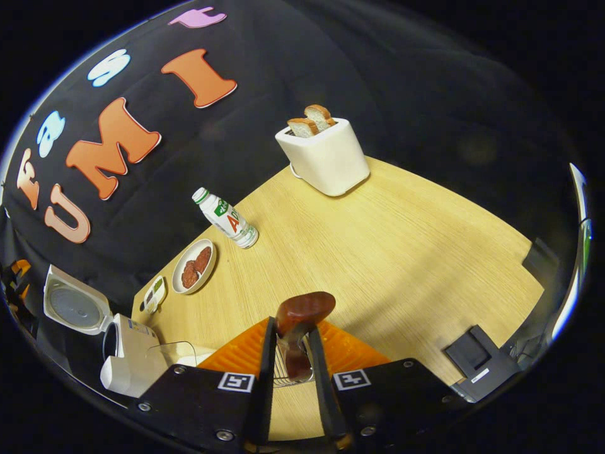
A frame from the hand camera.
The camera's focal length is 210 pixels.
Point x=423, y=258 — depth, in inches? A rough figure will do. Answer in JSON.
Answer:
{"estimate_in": 10}
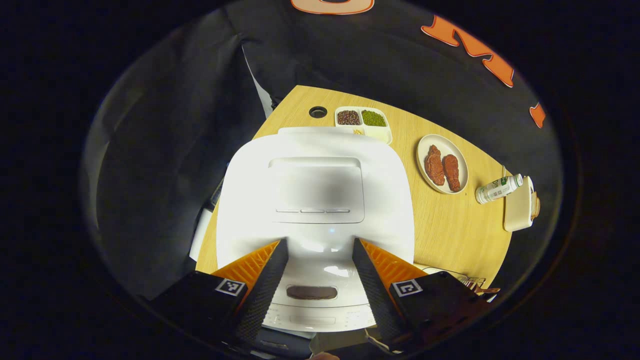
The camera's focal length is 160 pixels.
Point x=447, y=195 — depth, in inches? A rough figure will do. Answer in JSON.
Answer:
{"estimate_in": 13}
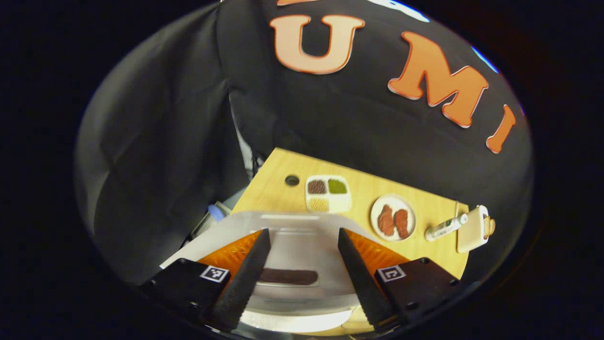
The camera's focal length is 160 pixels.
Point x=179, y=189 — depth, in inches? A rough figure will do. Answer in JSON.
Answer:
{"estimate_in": 22}
